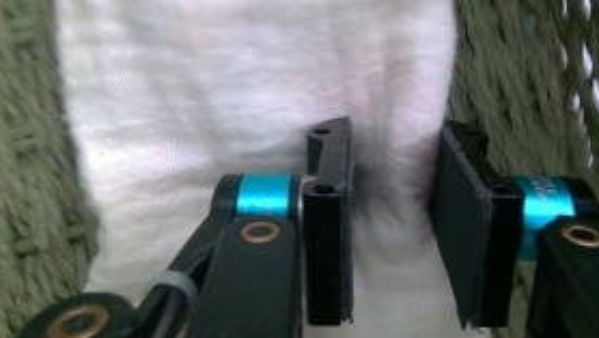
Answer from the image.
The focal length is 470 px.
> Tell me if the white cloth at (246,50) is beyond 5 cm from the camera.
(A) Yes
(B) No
(A)
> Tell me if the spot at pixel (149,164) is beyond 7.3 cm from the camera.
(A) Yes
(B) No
(A)
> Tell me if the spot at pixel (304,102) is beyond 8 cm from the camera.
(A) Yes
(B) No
(A)
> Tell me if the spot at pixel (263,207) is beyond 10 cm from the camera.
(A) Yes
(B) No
(B)
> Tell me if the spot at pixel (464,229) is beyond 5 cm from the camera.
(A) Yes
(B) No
(A)
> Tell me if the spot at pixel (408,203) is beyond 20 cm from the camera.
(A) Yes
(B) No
(B)
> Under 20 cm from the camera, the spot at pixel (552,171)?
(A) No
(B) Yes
(B)
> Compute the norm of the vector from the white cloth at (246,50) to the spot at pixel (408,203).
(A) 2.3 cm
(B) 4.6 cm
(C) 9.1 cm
(B)
